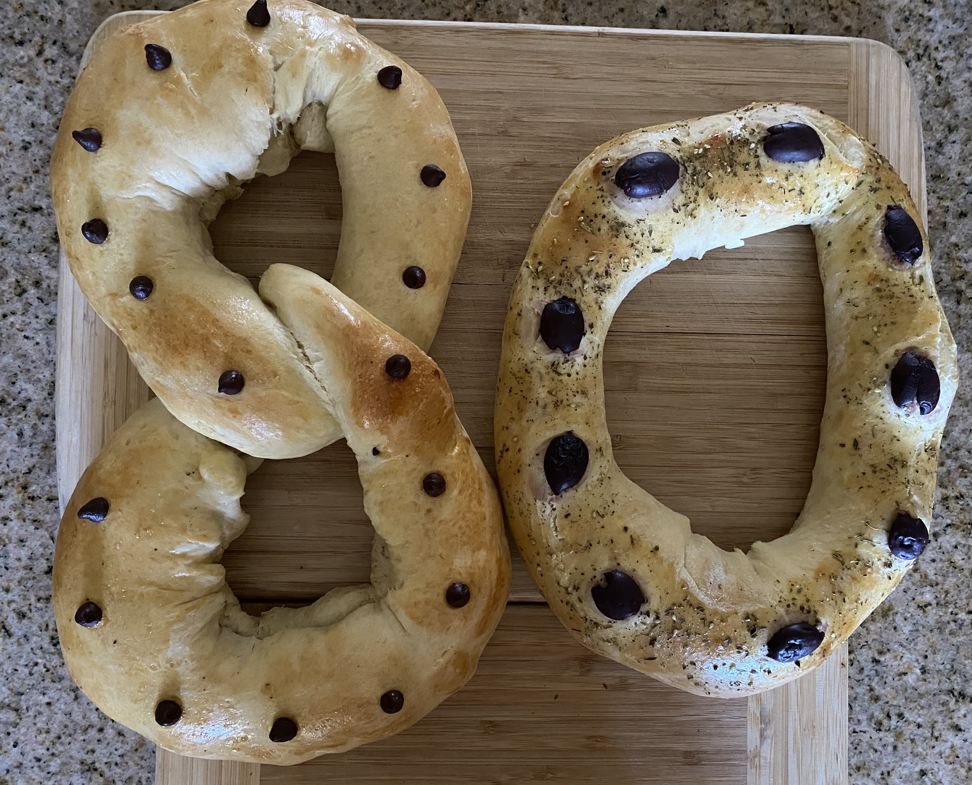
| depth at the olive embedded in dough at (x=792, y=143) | 346 mm |
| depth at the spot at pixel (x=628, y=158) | 345 mm |
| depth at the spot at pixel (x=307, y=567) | 363 mm |
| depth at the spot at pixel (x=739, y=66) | 377 mm |
